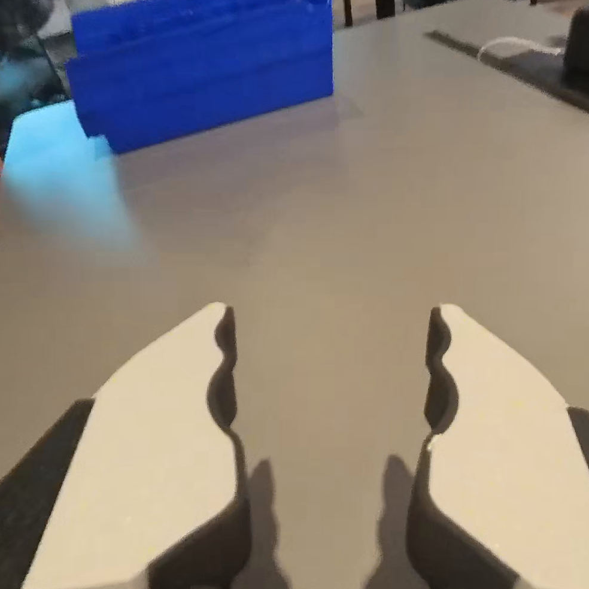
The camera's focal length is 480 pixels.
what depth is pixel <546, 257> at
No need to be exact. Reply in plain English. The depth is 0.33 m.
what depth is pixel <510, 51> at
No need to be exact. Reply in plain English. The depth is 0.62 m.
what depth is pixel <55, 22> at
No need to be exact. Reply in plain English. The depth is 4.27 m.
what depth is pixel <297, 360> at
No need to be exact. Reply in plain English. The depth is 0.30 m.
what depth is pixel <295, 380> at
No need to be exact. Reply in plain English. The depth is 0.29 m.
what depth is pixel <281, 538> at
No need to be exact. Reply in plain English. The depth is 0.22 m.
